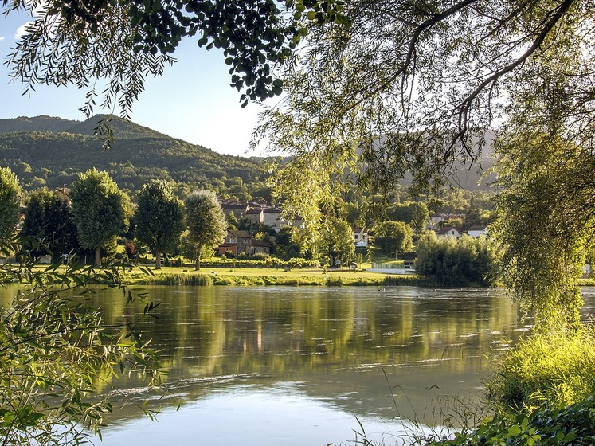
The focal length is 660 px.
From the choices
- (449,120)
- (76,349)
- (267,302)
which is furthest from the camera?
(267,302)

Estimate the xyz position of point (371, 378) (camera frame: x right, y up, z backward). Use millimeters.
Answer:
(1340, -2840, -12214)

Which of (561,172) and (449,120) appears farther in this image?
(561,172)

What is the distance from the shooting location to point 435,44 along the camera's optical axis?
7548 millimetres

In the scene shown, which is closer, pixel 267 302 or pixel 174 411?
pixel 174 411

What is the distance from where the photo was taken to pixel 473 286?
4441 cm

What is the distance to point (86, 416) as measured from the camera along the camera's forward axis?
10.0 feet

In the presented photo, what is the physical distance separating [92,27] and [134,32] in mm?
465

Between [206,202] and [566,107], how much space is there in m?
46.8

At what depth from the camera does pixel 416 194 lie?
7.33m

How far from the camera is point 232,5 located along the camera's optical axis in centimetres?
379

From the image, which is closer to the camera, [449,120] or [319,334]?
[449,120]

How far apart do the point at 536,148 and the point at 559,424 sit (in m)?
5.51

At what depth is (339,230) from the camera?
7062mm

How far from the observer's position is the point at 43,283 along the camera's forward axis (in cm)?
305

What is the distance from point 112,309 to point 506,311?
15.1 meters

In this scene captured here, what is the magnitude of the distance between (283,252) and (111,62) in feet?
186

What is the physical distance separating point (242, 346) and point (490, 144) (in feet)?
29.3

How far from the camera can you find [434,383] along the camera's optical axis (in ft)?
38.2

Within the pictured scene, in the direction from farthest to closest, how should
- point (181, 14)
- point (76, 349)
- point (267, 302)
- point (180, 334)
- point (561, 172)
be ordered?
1. point (267, 302)
2. point (180, 334)
3. point (561, 172)
4. point (181, 14)
5. point (76, 349)

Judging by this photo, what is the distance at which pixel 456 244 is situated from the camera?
45156 millimetres

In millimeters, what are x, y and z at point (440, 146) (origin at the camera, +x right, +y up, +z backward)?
(1541, 827, -7333)

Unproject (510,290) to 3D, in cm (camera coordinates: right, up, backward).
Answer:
(337, -107, -1081)
